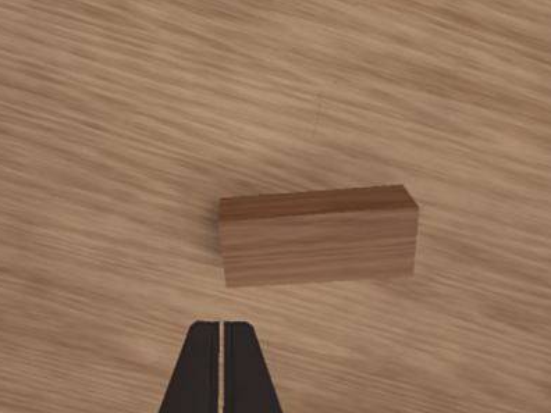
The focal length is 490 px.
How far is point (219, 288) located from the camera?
1.040ft

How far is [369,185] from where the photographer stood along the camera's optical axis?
0.291 m

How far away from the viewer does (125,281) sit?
0.310 metres

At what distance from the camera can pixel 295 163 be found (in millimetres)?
281

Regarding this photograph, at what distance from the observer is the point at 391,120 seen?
27.4cm

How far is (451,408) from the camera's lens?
37.8 centimetres

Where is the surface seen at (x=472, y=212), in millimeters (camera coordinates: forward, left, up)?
(304, -113, -3)

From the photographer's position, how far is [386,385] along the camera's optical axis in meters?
0.365

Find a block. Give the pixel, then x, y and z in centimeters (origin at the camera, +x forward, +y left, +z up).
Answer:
(319, 237), at (27.1, -2.3, -1.6)

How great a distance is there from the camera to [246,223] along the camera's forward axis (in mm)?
264

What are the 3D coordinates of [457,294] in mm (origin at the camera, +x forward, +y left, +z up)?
(331, -113, -55)
